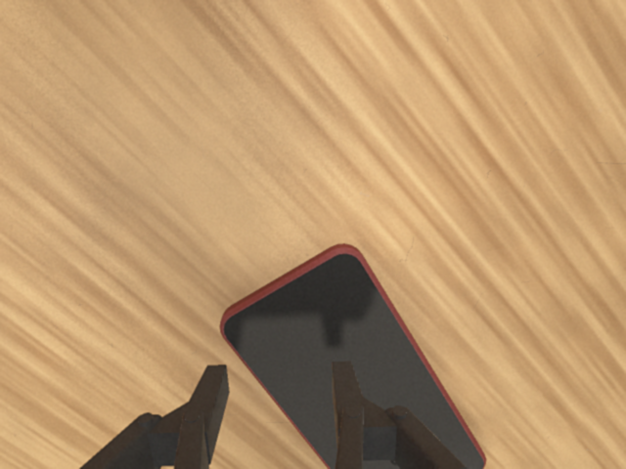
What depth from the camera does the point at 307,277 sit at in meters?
0.164

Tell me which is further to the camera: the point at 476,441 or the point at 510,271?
the point at 476,441

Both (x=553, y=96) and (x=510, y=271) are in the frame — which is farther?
(x=510, y=271)

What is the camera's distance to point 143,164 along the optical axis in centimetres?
15.5

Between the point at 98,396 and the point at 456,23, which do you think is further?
the point at 98,396

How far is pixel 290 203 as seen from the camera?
16.2 cm

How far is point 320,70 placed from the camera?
0.148 metres

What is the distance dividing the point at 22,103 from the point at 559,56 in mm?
199

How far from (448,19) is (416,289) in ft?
0.352

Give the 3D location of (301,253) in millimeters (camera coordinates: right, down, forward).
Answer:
(-5, 8, 169)

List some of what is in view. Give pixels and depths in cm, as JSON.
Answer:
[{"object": "phone", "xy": [339, 327], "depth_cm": 17.2}]

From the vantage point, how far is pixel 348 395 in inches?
5.55

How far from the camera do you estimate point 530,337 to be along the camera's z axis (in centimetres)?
18.8

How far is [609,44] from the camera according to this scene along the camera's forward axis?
150 mm

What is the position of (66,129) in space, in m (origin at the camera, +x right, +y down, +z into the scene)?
(-0.092, -0.039, 0.150)

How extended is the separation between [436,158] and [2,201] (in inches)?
6.75

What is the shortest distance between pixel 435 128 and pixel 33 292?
178 millimetres

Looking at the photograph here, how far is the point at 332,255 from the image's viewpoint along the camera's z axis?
0.162 meters
